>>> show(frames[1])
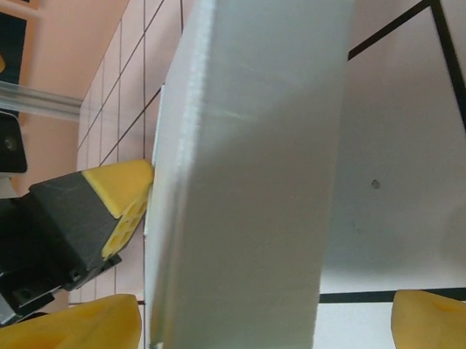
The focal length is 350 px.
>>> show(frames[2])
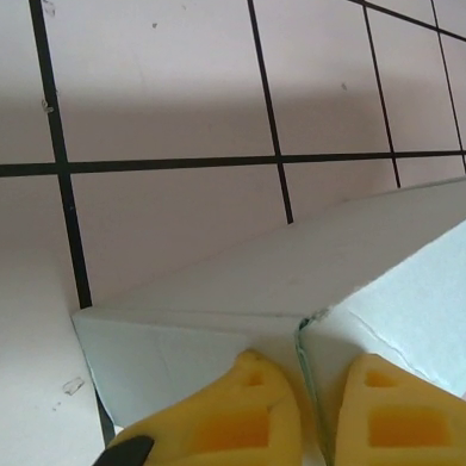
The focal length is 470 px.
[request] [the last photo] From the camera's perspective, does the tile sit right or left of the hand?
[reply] left
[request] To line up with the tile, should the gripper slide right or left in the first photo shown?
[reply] right
